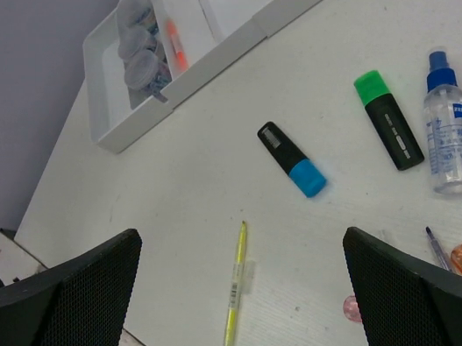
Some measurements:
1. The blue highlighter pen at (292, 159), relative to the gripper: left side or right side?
Confirmed: right.
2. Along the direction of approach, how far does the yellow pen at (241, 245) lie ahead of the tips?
4.3 in ahead.
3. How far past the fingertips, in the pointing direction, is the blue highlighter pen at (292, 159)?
6.6 in in the pointing direction.
